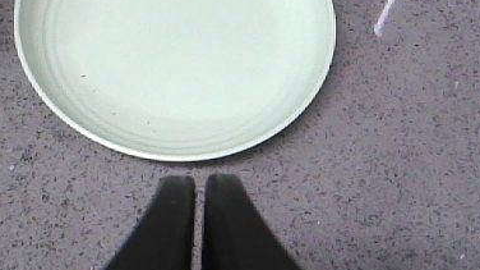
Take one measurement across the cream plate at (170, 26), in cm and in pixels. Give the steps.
True span ≈ 19.5 cm
Edges: (14, 26), (335, 26)
Span in the image = 335 − 14 = 321 px
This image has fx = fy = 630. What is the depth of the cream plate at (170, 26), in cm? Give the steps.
Depth = focal length × true span / span in the image = 630 × 19.5 / 321 = 38.3 cm
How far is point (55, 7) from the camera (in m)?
0.40
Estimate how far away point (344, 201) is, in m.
0.37
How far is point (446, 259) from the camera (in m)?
0.36
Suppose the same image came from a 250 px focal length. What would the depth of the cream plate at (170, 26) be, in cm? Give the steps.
Depth = focal length × true span / span in the image = 250 × 19.5 / 321 = 15.2 cm
